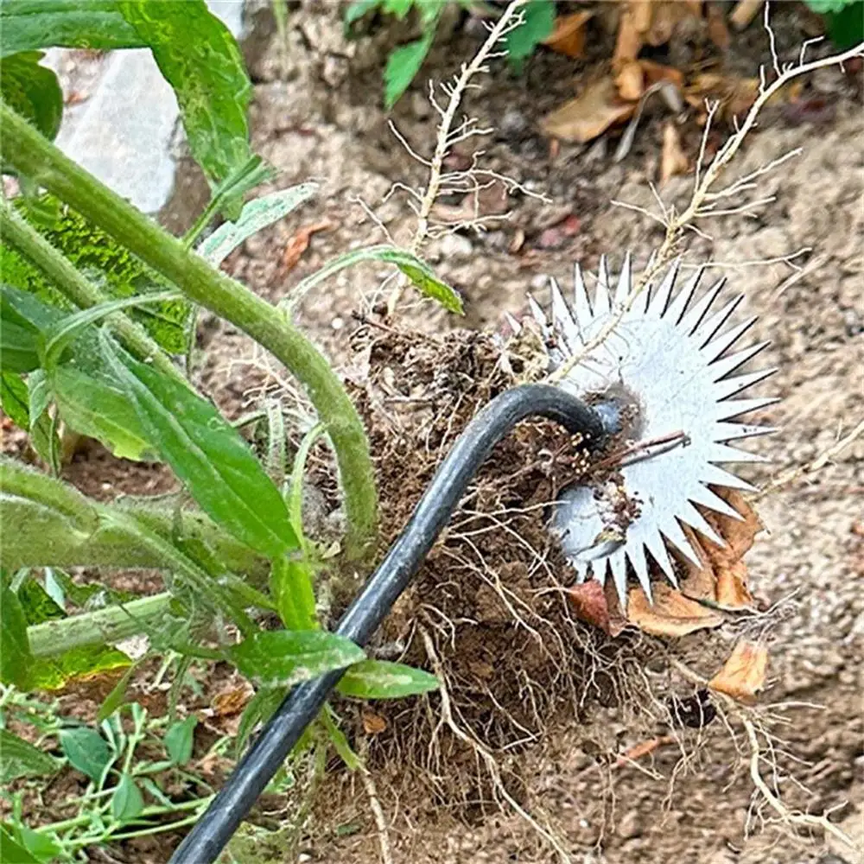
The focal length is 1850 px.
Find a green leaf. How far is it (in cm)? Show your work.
Position in the image: (205, 455)
Opposite edges: (101, 334), (289, 550)
Span in pixels = sqrt((289 - 101)^2 + (550 - 334)^2) = 286 px
Actual span: about 5.3 cm
Depth = focal length * actual span / span in pixels = 1850 * 5.3 / 286 = 34.3 cm
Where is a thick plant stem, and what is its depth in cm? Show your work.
Position in the image: (96, 625)
Opposite edges: (30, 644), (170, 601)
Span in pixels = sqrt((170 - 30)^2 + (644 - 601)^2) = 146 px
Actual span: about 3.0 cm
Depth = focal length * actual span / span in pixels = 1850 * 3.0 / 146 = 38.0 cm
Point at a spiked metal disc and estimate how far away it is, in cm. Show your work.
Position in the image: (661, 413)
Opposite edges: (648, 594), (676, 263)
Span in pixels = sqrt((676 - 648)^2 + (594 - 263)^2) = 332 px
Actual span: about 7.7 cm
Depth = focal length * actual span / span in pixels = 1850 * 7.7 / 332 = 42.9 cm
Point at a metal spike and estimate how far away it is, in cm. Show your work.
Position in the image: (563, 316)
Opposite edges: (549, 278), (573, 345)
Span in pixels = sqrt((573 - 549)^2 + (345 - 278)^2) = 71 px
Actual span: about 1.7 cm
Depth = focal length * actual span / span in pixels = 1850 * 1.7 / 71 = 44.3 cm
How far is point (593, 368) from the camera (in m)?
0.445
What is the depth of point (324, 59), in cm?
66.0
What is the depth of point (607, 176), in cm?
63.8
